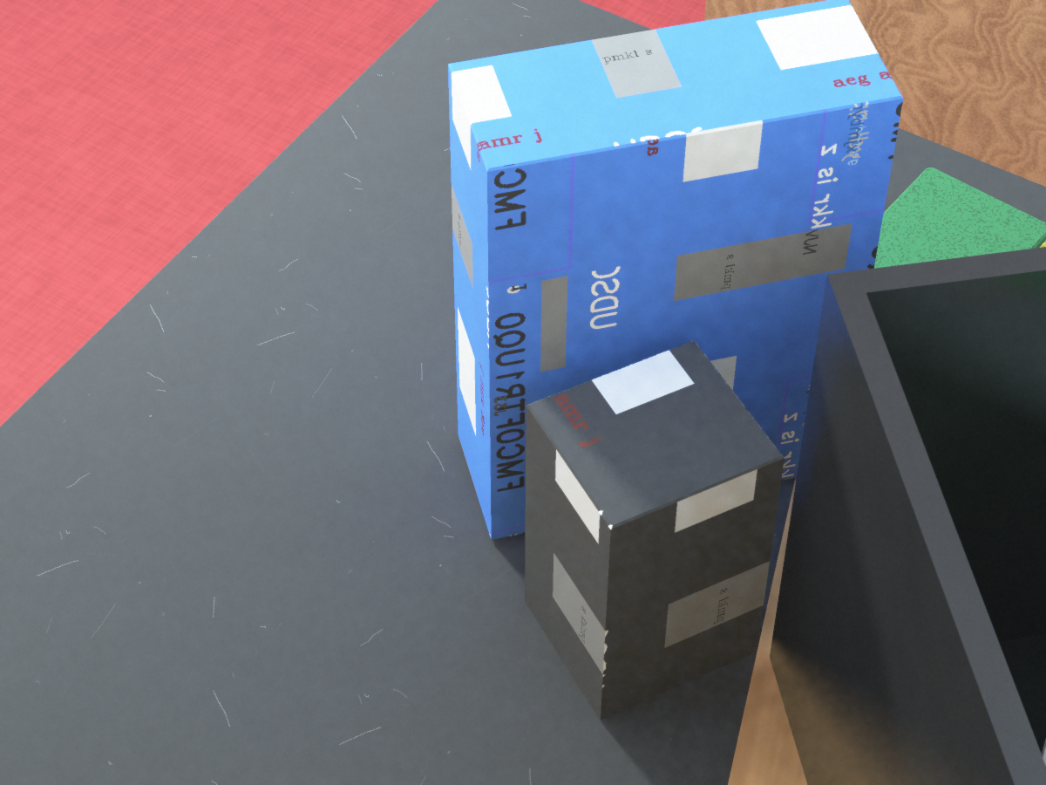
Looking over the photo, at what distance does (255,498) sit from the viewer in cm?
95.9

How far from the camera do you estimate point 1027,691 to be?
89.1 cm

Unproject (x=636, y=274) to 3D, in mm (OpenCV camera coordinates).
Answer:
(43, -44, 843)

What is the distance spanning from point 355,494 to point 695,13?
4.195 ft

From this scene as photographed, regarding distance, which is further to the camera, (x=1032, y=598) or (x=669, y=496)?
(x=1032, y=598)

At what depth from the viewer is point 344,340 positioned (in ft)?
3.342

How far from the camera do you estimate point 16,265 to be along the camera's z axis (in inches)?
75.82

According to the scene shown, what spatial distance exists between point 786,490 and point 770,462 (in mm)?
152

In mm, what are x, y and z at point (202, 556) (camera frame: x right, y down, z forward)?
(-133, 68, 938)

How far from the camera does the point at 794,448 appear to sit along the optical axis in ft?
3.115

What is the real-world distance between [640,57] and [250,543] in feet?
0.888

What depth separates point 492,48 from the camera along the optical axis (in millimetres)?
1153

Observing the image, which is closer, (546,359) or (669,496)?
(669,496)

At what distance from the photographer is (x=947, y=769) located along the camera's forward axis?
675mm

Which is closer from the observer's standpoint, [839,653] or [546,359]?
[839,653]

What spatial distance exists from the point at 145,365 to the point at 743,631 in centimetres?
30.1

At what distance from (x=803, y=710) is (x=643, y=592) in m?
0.081

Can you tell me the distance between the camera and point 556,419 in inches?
32.49

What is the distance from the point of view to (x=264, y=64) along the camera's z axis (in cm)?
210.0

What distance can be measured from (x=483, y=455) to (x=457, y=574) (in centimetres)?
5.2

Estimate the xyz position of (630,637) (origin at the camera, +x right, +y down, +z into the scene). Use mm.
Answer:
(41, 92, 851)
